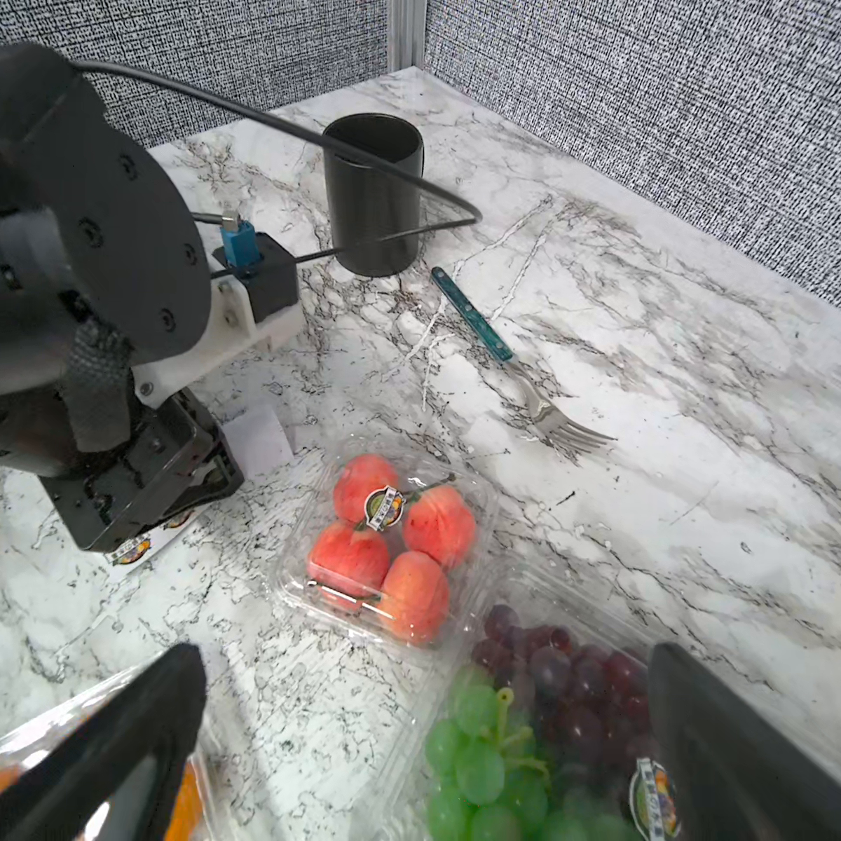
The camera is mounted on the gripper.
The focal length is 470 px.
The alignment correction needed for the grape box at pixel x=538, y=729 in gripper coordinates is 4 cm to the right and 10 cm down.
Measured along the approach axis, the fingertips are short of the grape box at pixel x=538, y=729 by 5 cm.
